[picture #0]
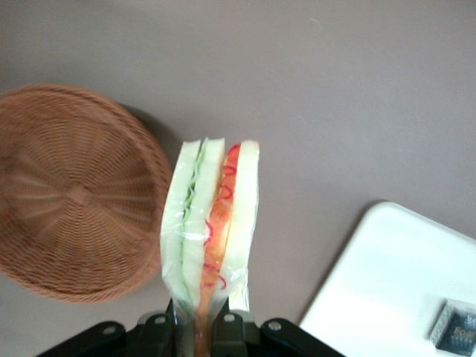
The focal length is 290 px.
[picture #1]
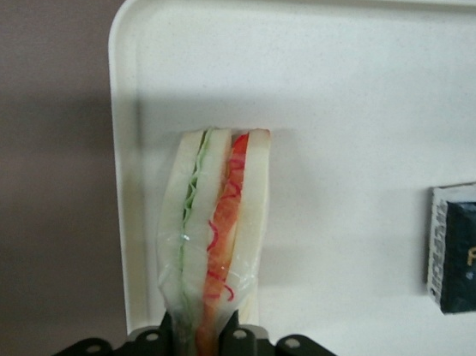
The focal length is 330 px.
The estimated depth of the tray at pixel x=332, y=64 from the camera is 18.3 centimetres.
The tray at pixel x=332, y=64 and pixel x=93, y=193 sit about 16.3 centimetres from each other.
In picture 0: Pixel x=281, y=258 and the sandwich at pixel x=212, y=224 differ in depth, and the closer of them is the sandwich at pixel x=212, y=224.
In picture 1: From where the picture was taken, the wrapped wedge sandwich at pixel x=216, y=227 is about 13.6 centimetres away.
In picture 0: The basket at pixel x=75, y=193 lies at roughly 40.5 centimetres from the camera.
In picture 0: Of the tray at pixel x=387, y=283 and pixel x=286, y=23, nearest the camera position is pixel x=286, y=23.
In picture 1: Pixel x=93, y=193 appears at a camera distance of 21.2 centimetres.
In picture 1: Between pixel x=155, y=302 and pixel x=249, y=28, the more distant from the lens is pixel x=155, y=302.
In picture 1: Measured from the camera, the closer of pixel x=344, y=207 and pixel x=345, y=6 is pixel x=345, y=6.
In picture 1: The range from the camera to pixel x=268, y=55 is 18.3 centimetres.
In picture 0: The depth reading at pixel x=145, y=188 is 39.9 centimetres.
